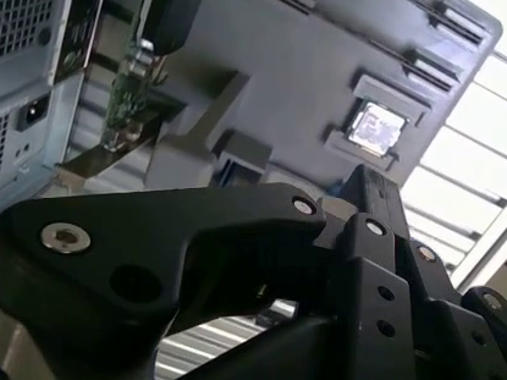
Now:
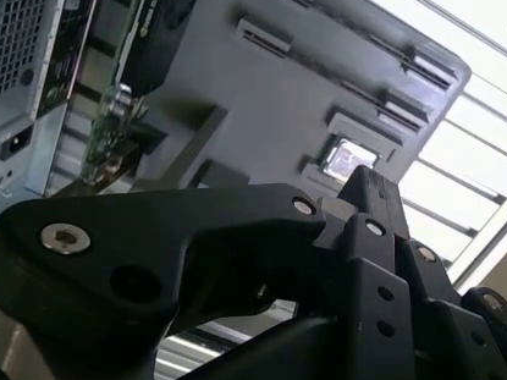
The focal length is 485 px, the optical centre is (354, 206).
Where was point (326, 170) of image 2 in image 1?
[352, 137]
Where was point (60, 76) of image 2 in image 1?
[77, 41]
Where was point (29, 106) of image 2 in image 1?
[47, 70]
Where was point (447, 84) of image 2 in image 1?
[479, 39]
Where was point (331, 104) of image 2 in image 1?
[357, 66]
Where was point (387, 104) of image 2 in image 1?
[417, 62]
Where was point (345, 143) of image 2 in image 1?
[371, 107]
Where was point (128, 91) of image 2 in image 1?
[150, 48]
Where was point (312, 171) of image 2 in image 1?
[336, 139]
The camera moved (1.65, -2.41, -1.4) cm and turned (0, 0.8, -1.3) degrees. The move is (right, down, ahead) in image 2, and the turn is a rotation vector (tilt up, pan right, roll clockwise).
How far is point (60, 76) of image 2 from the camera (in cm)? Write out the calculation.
Same point in image 1: (77, 41)
Lens distortion: small
Without the rotation = (77, 41) rotated by (0, -0.8, 1.3) degrees = (72, 33)
Shift in y = 33 − 76 = -43 px
Pixels from centre = 33 − 206 = -173 px
Depth = (focal length × move down − pixels from centre × move ahead) ÷ shift = (485 × (-2.41) − (-173) × (-1.4)) ÷ (-43) = (-1168.85 − 242.2) ÷ (-43) = -1411.05 ÷ (-43) = 32.8 cm
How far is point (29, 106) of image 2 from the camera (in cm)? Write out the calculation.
Same point in image 1: (47, 70)
Lens distortion: small
Without the rotation = (47, 70) rotated by (0, -0.8, 1.3) degrees = (41, 62)
Shift in y = 62 − 106 = -44 px
Pixels from centre = 62 − 206 = -144 px
Depth = (focal length × move down − pixels from centre × move ahead) ÷ shift = (485 × (-2.41) − (-144) × (-1.4)) ÷ (-44) = (-1168.85 − 201.6) ÷ (-44) = -1370.45 ÷ (-44) = 31.1 cm
